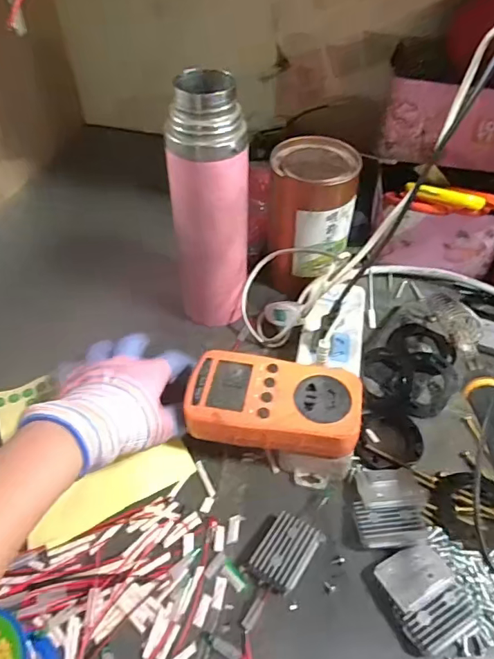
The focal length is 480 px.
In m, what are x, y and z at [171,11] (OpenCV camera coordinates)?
(-0.098, -0.410, 0.616)

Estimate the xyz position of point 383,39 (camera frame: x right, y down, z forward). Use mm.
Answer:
(168, -355, 586)

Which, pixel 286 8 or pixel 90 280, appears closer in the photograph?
pixel 90 280

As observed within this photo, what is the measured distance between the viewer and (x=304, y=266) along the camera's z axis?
0.486 metres

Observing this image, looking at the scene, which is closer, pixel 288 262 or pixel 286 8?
pixel 288 262

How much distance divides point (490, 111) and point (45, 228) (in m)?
0.520

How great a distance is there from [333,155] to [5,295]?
0.375 meters

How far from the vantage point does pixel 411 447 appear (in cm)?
39.4

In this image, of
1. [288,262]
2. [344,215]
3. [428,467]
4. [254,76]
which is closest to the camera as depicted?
[428,467]

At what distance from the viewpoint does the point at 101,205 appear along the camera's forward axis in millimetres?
605

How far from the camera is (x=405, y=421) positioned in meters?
0.410

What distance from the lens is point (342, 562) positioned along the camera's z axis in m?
0.337

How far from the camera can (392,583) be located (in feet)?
1.030

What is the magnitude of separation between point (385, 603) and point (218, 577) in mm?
114

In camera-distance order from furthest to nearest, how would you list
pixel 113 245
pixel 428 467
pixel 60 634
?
pixel 113 245
pixel 428 467
pixel 60 634

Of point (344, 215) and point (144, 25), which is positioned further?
point (144, 25)

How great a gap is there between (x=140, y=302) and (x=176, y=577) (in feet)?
0.960

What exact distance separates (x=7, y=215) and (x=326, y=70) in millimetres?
454

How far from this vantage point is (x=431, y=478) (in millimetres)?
374

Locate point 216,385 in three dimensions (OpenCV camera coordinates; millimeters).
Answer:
(-23, 43, 363)

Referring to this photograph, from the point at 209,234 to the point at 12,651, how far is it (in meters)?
0.307

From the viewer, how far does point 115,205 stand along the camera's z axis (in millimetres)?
601

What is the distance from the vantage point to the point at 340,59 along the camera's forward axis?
614 mm
